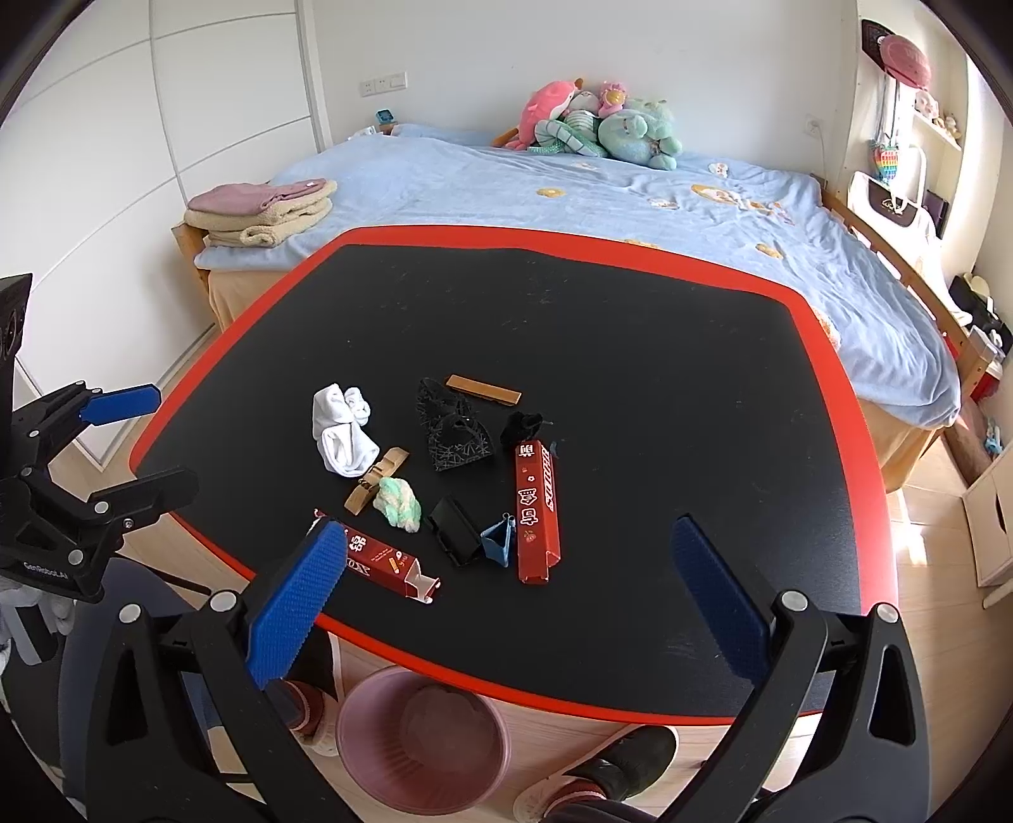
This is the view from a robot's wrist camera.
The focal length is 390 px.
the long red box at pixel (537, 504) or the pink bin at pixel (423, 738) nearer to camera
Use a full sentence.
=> Between the long red box at pixel (537, 504) and the pink bin at pixel (423, 738), the one that comes first in depth is the long red box.
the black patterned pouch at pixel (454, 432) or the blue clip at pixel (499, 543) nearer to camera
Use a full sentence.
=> Between the black patterned pouch at pixel (454, 432) and the blue clip at pixel (499, 543), the one that comes first in depth is the blue clip.
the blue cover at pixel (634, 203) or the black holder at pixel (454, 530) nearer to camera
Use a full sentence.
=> Between the blue cover at pixel (634, 203) and the black holder at pixel (454, 530), the one that comes first in depth is the black holder.
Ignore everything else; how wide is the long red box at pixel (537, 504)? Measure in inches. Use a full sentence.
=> For the long red box at pixel (537, 504), the width is 1.0 inches.
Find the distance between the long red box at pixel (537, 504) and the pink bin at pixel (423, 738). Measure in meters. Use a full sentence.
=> As the crow flies, the long red box at pixel (537, 504) to the pink bin at pixel (423, 738) is 0.525 meters.
